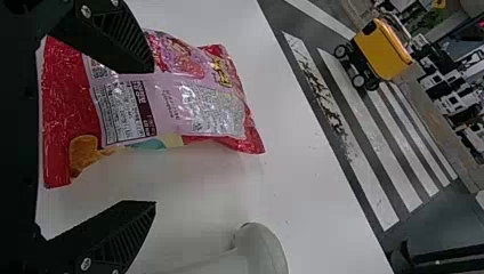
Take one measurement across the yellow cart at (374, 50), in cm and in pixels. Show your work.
True size ≈ 74.6 cm
Endpoints: (362, 31), (392, 77)
Size in the image = √((392 − 362)² + (77 − 31)²) = 55 px
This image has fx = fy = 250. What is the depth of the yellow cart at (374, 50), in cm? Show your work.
Distance = focal length × true size ÷ size in the image = 250 × 74.6 ÷ 55 = 339.1 cm
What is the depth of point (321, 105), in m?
2.460
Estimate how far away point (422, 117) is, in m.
5.459
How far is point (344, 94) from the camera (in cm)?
304.4
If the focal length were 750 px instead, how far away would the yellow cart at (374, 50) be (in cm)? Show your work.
Distance = focal length × true size ÷ size in the image = 750 × 74.6 ÷ 55 = 1017.3 cm
